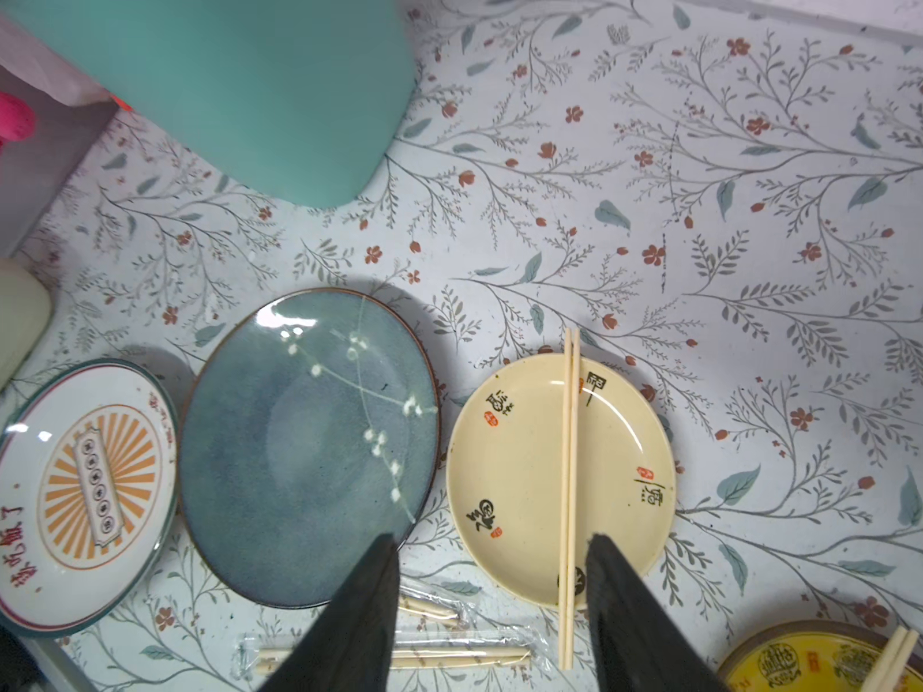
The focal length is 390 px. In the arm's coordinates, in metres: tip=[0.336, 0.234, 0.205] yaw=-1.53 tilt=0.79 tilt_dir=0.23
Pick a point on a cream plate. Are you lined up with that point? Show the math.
Cream plate: pixel (513, 456)
Spot straight below the gripper: (544, 501)
Gap right in the picture ≈ -0.021 m
Gap up in the picture ≈ 0.028 m
Picture right, in the arm's axes = (cos(yaw), sin(yaw)) = (cos(-1.53), sin(-1.53)) = (0.041, -0.999)
Picture up, in the arm's axes = (-sin(yaw), cos(yaw)) = (0.999, 0.041)
Move = gap right * picture right + gap up * picture up = -0.021 * (0.041, -0.999) + 0.028 * (0.999, 0.041) = (0.027, 0.022) m
New position = tip + move = (0.336, 0.234) + (0.027, 0.022) = (0.363, 0.256) m
Distance to move = sqrt(0.027^2 + 0.022^2) = 0.035 m
Lined up (within 0.02 m)? 0.035 >= 0.02, so no
